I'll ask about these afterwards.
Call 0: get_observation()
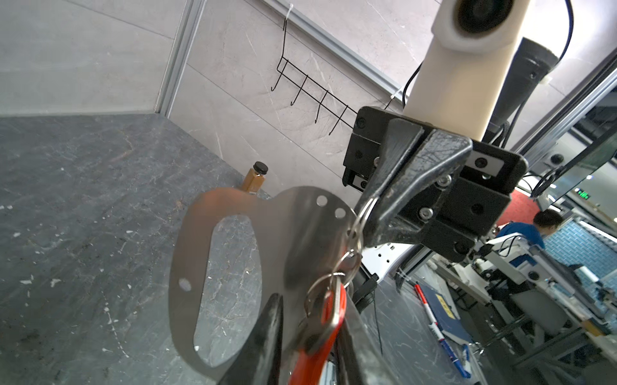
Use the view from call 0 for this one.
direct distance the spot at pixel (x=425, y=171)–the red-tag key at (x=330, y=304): 69 mm.
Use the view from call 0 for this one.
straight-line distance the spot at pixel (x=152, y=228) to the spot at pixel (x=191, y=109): 512 mm.
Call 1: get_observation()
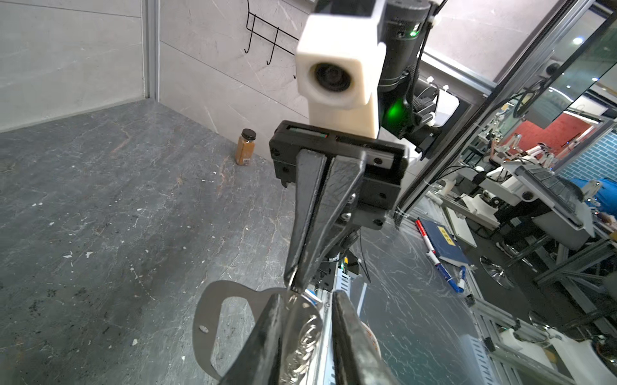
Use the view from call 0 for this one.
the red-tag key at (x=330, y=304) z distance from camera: 77 mm.
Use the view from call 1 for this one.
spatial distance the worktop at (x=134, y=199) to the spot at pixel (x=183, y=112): 484 mm.
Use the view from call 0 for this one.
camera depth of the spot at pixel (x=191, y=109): 787 mm.
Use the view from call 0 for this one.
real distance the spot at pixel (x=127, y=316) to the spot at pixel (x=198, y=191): 309 mm.
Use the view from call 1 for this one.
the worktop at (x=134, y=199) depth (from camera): 471 mm.
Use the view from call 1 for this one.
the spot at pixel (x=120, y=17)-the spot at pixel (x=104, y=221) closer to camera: The spot at pixel (x=104, y=221).
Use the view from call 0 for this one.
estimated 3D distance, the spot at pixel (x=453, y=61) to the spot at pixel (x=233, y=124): 753 mm.
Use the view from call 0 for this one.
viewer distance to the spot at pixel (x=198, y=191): 565 mm.
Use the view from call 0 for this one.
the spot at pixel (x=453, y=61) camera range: 117 mm.
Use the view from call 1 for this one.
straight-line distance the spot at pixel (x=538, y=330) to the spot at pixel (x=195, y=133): 1207 mm.
